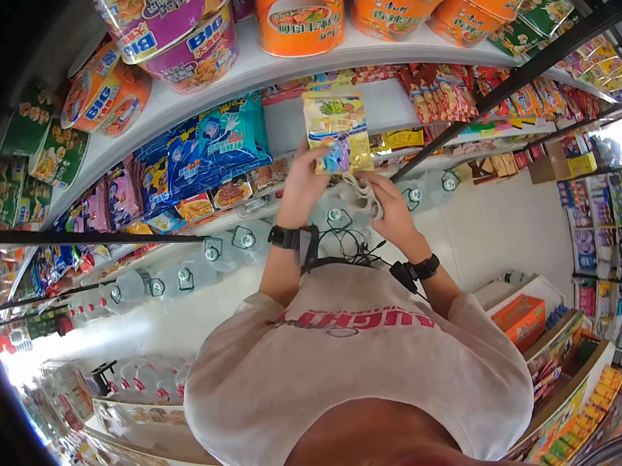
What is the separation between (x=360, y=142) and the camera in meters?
0.425

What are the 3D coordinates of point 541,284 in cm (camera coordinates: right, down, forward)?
(155.3, 35.2, 102.5)

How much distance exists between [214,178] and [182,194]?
0.092 m

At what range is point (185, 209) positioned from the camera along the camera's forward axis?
820 millimetres

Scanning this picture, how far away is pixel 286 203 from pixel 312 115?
0.544 feet

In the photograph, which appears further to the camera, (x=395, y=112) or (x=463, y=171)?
(x=463, y=171)

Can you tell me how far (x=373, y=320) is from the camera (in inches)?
11.61

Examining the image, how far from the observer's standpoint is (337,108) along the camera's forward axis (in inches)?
15.46

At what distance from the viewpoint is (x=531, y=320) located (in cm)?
84.5

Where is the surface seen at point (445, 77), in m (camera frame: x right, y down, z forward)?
(0.318, -0.399, 0.433)

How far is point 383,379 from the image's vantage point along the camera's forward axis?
0.607 ft

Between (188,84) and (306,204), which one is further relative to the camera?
(306,204)

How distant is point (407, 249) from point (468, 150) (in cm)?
107.6

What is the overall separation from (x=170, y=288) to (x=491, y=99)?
6.213 feet

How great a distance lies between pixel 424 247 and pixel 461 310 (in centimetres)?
14.4

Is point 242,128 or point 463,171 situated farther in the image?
point 463,171

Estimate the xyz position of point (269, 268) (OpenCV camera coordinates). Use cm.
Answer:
(-7.8, 6.5, 43.9)

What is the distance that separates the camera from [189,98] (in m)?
0.263

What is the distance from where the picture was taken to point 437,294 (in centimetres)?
41.8

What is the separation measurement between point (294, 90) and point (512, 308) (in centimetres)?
148.7

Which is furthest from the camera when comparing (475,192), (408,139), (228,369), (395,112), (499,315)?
(475,192)

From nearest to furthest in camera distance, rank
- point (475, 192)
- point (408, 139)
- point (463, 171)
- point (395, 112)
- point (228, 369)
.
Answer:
point (228, 369) → point (395, 112) → point (408, 139) → point (463, 171) → point (475, 192)

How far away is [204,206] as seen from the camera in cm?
82.5
